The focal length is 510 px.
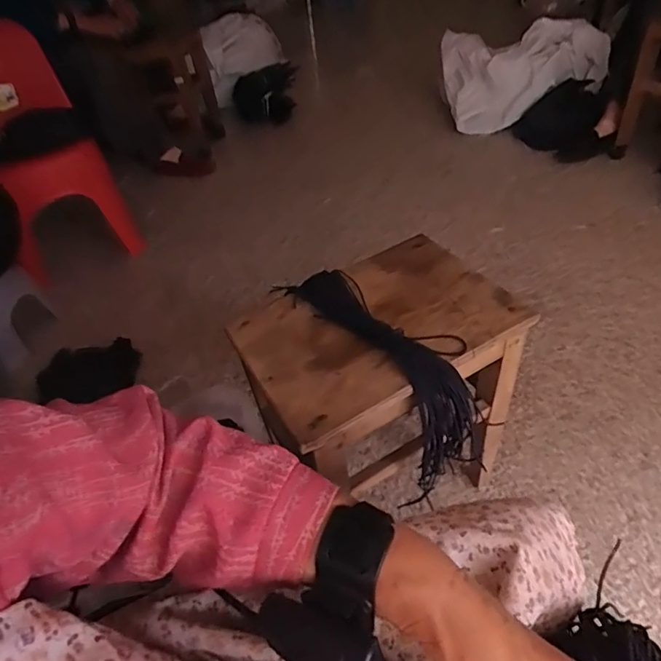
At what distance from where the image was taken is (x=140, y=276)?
1.431m

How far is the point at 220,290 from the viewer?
4.780ft

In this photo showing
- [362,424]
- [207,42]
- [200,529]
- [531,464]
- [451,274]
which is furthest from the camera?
[207,42]

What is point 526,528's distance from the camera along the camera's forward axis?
382 millimetres

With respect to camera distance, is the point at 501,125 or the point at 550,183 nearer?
the point at 550,183

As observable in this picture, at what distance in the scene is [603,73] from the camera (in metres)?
1.652

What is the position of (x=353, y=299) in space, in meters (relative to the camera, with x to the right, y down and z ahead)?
(0.029, -0.039, 0.631)

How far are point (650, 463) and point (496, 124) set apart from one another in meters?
1.197

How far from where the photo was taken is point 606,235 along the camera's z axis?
1302 mm

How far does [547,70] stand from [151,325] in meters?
1.493

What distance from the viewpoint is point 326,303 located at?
2.108 ft

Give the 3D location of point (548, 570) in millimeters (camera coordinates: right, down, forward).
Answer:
(156, 172, 363)

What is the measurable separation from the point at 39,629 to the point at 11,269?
1.070 metres

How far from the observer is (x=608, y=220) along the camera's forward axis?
1.335 m

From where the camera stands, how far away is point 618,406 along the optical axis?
3.164 ft

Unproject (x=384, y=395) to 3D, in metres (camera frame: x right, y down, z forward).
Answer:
(0.057, 0.069, 0.536)

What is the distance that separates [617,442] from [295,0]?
2176mm

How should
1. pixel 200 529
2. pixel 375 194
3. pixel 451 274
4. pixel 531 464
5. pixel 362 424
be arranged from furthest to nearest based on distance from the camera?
1. pixel 375 194
2. pixel 531 464
3. pixel 451 274
4. pixel 362 424
5. pixel 200 529

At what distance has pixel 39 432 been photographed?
0.259m

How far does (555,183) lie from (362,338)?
45.15 inches

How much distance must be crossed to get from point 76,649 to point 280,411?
329 mm

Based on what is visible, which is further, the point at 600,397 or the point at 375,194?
the point at 375,194
